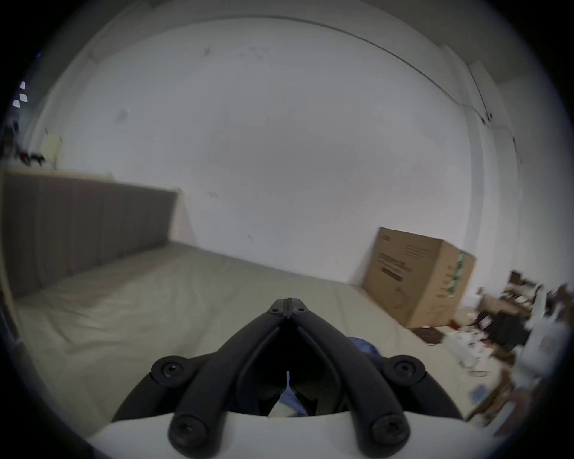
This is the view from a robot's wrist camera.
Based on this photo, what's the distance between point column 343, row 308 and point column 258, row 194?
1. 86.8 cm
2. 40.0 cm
1.
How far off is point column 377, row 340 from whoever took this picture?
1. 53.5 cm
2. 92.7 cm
1.
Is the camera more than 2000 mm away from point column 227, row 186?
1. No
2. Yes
1.
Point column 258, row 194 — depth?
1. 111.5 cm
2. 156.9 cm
1.
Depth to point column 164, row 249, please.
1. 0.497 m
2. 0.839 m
2.
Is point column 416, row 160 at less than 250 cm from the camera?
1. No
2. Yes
2.
